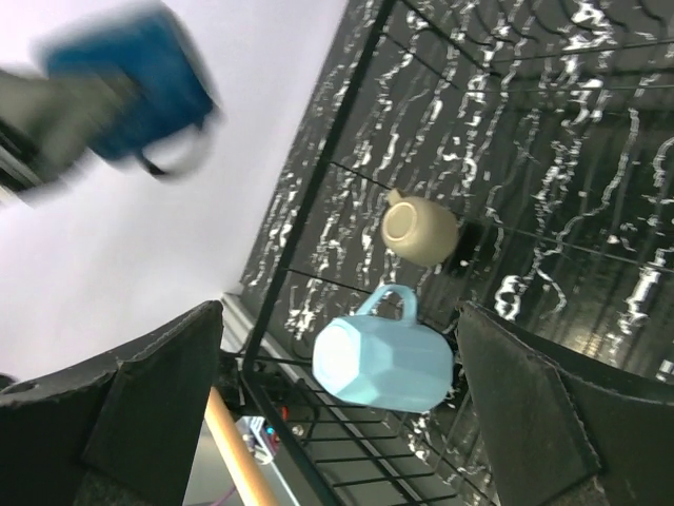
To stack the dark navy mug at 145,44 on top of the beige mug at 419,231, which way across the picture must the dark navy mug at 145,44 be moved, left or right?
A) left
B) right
B
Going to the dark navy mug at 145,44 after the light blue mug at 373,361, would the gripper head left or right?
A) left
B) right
A
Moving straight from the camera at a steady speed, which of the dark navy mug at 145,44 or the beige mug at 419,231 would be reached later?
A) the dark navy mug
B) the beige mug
B
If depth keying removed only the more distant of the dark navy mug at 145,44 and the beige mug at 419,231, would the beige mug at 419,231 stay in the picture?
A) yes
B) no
B
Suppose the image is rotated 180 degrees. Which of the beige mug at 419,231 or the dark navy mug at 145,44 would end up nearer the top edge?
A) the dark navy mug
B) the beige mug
B
